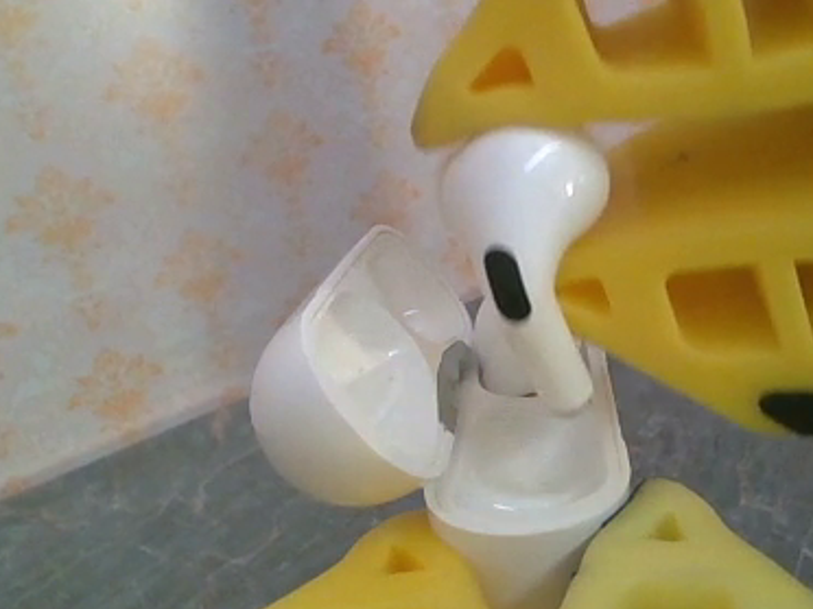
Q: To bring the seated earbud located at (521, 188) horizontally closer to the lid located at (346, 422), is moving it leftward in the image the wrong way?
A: no
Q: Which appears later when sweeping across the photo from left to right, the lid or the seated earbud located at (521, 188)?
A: the seated earbud
